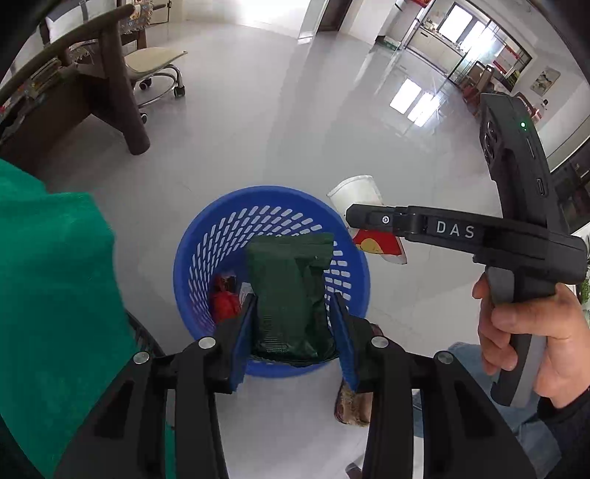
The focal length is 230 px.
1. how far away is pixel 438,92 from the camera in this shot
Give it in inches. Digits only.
71.1
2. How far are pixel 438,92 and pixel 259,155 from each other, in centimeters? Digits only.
265.3
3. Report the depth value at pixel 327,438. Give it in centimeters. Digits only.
39.8
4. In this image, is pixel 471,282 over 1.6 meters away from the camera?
No
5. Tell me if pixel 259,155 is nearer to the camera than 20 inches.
No
